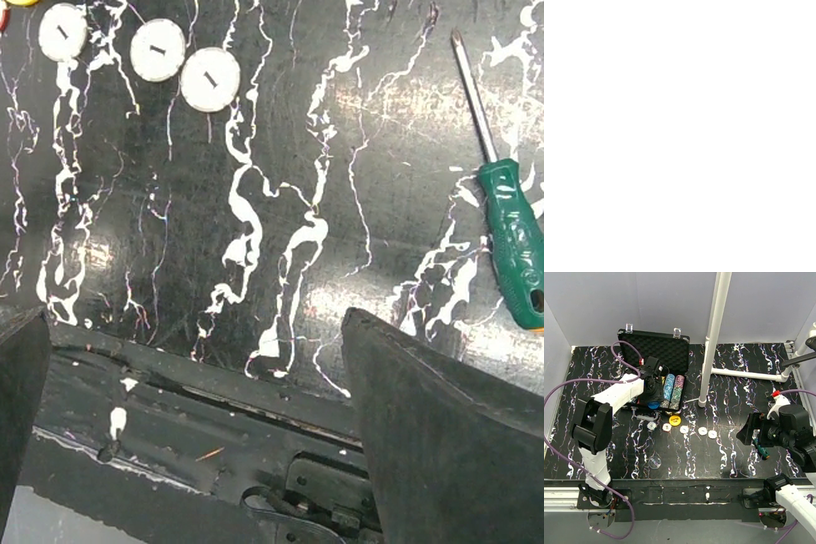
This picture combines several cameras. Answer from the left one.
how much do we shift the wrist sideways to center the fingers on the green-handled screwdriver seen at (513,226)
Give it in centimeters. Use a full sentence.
The side offset from the fingertips to the green-handled screwdriver seen at (513,226) works out to 15.8 cm to the right.
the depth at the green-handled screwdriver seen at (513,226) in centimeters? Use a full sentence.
In this image, the depth of the green-handled screwdriver seen at (513,226) is roughly 26.7 cm.
